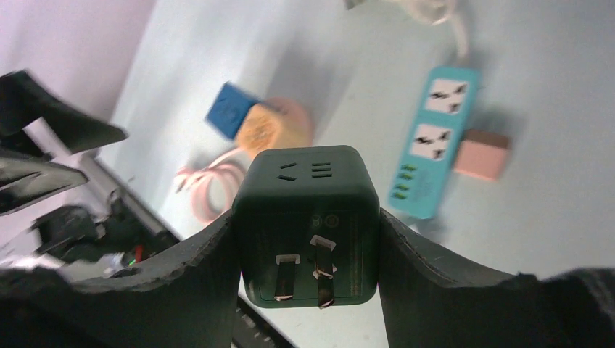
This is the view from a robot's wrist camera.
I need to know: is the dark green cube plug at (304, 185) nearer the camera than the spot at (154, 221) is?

Yep

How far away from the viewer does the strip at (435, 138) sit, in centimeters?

31.8 cm

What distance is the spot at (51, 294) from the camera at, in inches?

1.7 in

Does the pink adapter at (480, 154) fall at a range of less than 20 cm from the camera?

Nope

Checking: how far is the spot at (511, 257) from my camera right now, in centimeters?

29.8 cm

